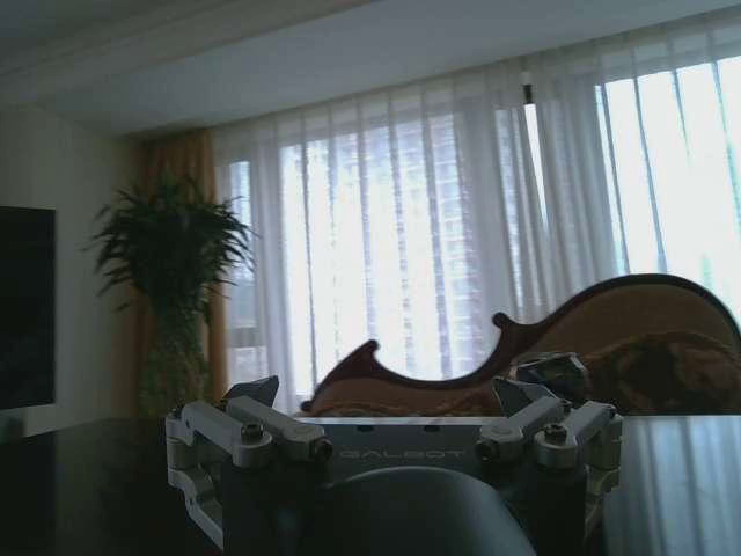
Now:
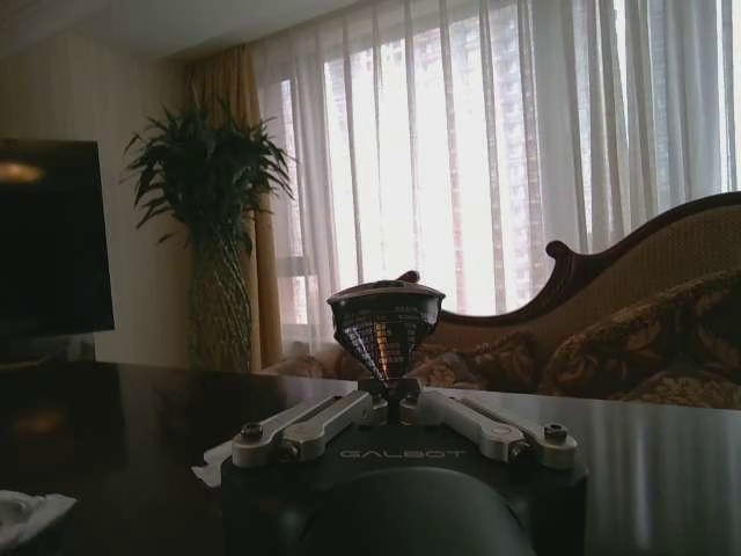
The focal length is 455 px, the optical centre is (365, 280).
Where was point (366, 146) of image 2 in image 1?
[321, 226]
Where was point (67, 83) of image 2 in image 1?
[27, 152]
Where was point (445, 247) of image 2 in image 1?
[394, 319]
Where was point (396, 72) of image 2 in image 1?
[349, 163]
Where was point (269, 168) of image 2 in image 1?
[232, 242]
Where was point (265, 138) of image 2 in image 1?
[229, 214]
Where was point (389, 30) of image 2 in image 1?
[343, 127]
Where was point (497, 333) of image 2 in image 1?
[454, 394]
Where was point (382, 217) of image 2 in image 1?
[335, 291]
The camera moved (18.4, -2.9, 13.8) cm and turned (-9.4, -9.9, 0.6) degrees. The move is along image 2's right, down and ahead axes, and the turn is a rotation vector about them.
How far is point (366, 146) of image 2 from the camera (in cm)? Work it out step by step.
Same point in image 1: (321, 226)
Lens distortion: small
Corrected for the turn = (321, 226) rotated by (9.4, 9.9, -0.6) degrees = (399, 148)
Shift in x = 399 - 366 = 33 px
Pixels from centre = 399 - 365 = 34 px
Depth = (focal length · move right - pixels from centre · move ahead) / shift = (455 · 18.4 - 34 · 13.8) / 33 = (8372 - 469.2) / 33 = 7902.8 / 33 = 239.5 cm
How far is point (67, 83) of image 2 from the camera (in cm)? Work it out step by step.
Same point in image 1: (27, 152)
Lens distortion: small
Corrected for the turn = (27, 152) rotated by (9.4, 9.9, -0.6) degrees = (120, 88)
Shift in x = 120 - 67 = 53 px
Pixels from centre = 120 - 365 = -245 px
Depth = (focal length · move right - pixels from centre · move ahead) / shift = (455 · 18.4 - (-245) · 13.8) / 53 = (8372 - (-3381)) / 53 = 11753 / 53 = 221.8 cm
